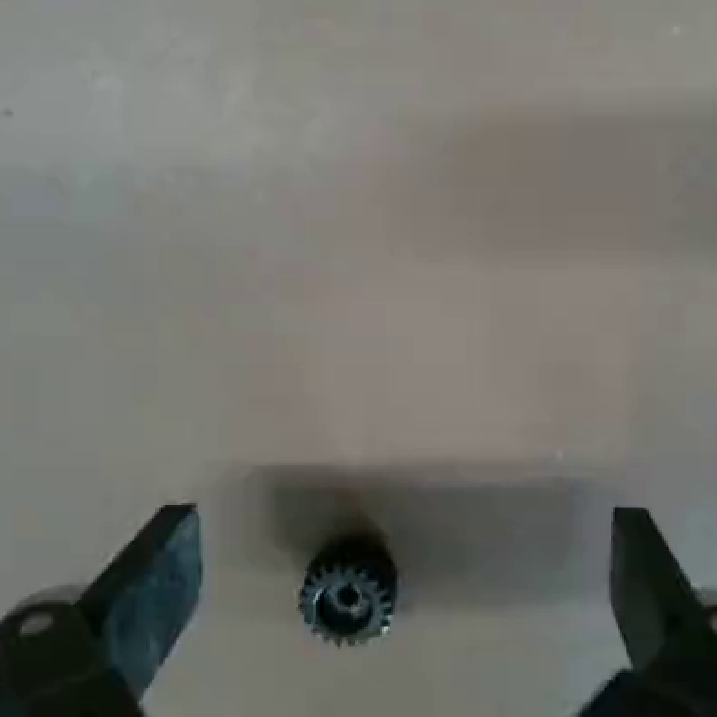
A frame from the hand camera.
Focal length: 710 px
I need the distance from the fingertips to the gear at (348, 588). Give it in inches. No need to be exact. approx. 1 inch
